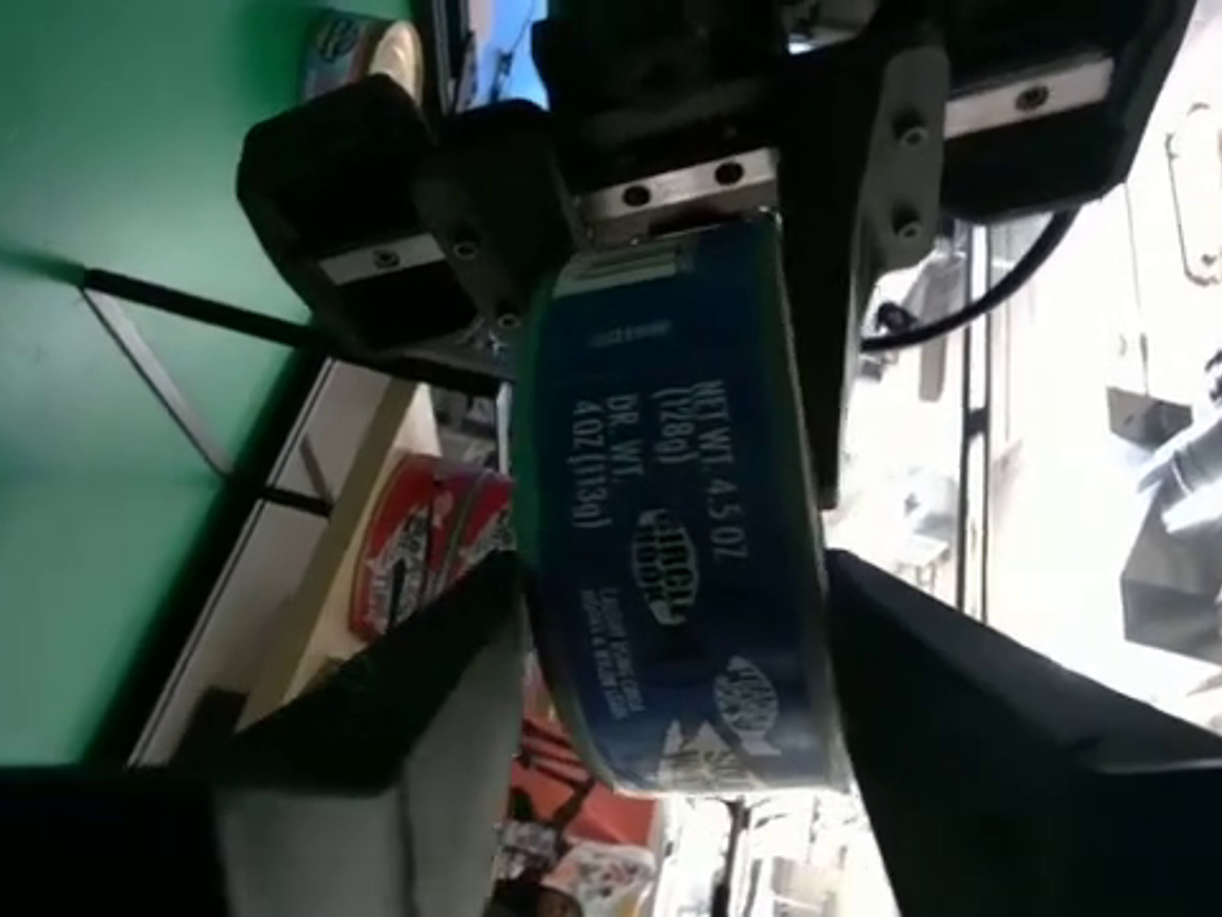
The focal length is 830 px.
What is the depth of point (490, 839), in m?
0.086
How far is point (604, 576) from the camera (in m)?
0.090
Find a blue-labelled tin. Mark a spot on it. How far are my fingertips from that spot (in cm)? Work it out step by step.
Where the fingertips would meet: pixel (690, 594), depth ≈ 10.9 cm
Blue-labelled tin: pixel (668, 510), depth ≈ 8.8 cm
Ahead = object depth − fingertip depth = 8.8 − 10.9 = -2.1 cm
Right of the fingertips ≈ -0.4 cm
Down from the fingertips ≈ -1.2 cm
Total distance = √(ahead² + right² + down²) = √((-2.1)² + (-0.4)² + (-1.2)²) = 2.5 cm
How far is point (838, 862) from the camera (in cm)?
425.1
